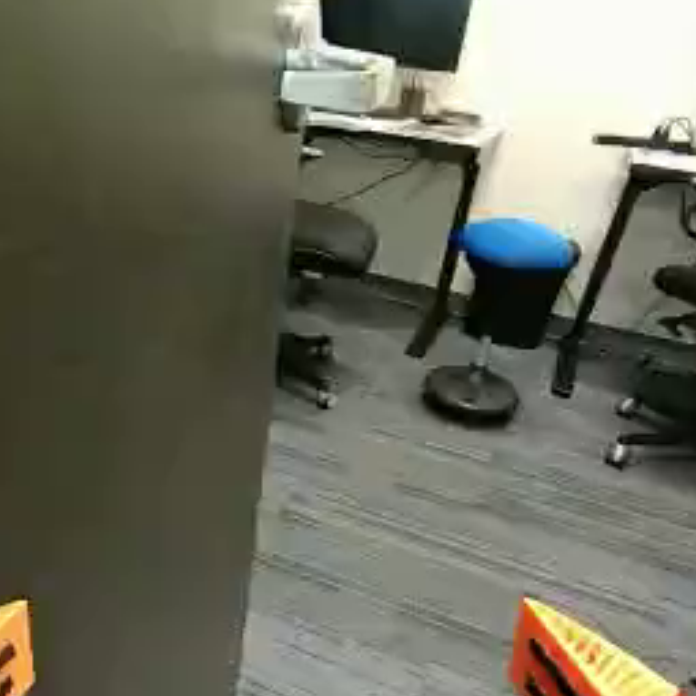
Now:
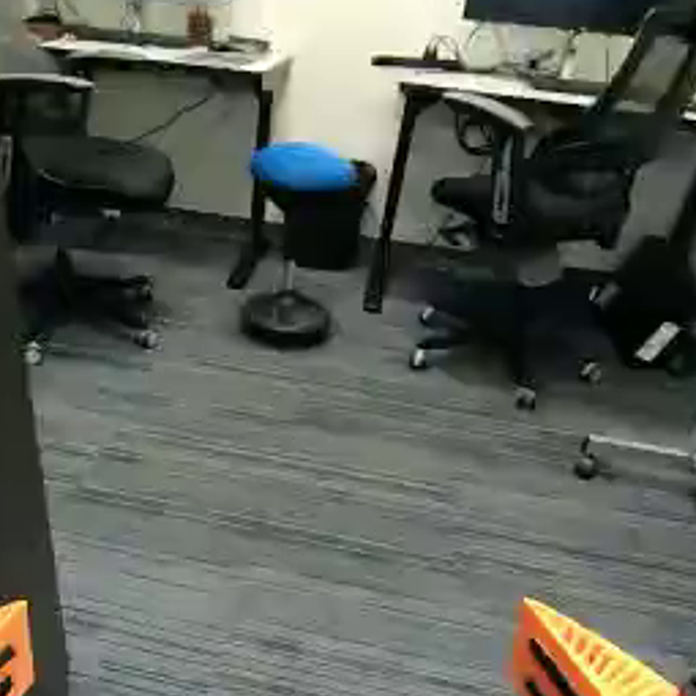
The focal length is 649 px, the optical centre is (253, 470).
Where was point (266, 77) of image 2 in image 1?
[481, 151]
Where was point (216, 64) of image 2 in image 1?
[432, 136]
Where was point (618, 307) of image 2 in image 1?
out of view
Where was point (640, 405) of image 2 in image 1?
out of view
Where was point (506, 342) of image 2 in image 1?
out of view
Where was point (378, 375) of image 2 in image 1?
[571, 467]
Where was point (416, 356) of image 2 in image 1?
[615, 451]
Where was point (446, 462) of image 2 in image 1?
[653, 578]
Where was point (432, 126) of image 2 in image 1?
[650, 209]
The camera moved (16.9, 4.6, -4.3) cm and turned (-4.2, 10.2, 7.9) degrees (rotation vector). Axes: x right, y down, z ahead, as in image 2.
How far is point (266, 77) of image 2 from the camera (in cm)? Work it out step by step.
In image 1: (481, 151)
Lens distortion: small
With the camera's turn undone = (481, 151) rotated by (4.2, -10.2, -7.9) degrees = (316, 83)
Shift in x = 316 - 266 = 50 px
Pixels from centre = 316 - 253 = 63 px
Depth = (focal length * move right - pixels from centre * move ahead) / shift = (649 * 16.9 - 63 * (-4.3)) / 50 = (10968.1 - (-270.9)) / 50 = 11239 / 50 = 224.8 cm
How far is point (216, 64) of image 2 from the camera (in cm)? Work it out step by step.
In image 1: (432, 136)
Lens distortion: small
With the camera's turn undone = (432, 136) rotated by (4.2, -10.2, -7.9) degrees = (267, 69)
Shift in x = 267 - 216 = 51 px
Pixels from centre = 267 - 253 = 14 px
Depth = (focal length * move right - pixels from centre * move ahead) / shift = (649 * 16.9 - 14 * (-4.3)) / 51 = (10968.1 - (-60.2)) / 51 = 11028.3 / 51 = 216.2 cm
